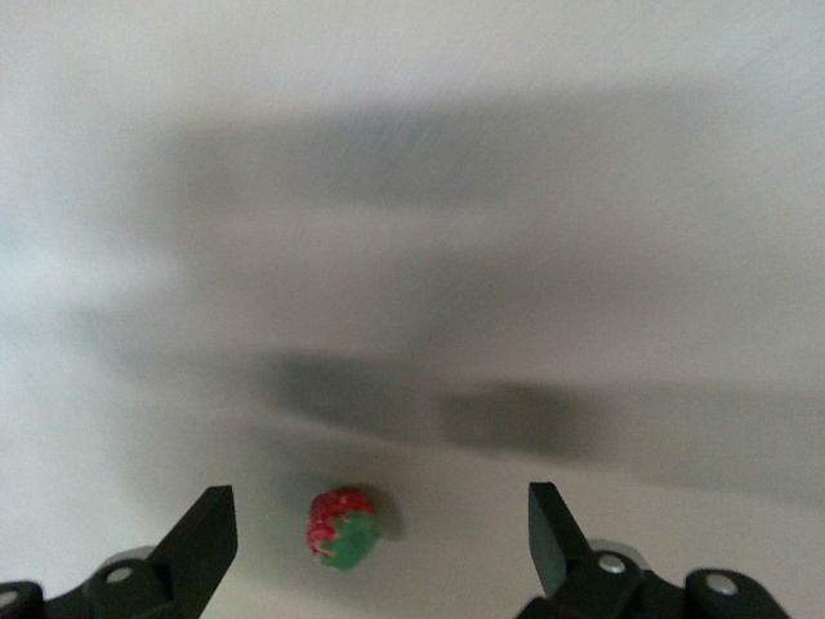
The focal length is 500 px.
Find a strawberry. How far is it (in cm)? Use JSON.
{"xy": [342, 534], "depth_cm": 21.1}
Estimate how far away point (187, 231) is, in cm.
21.7
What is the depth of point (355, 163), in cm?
17.3
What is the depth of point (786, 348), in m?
0.139
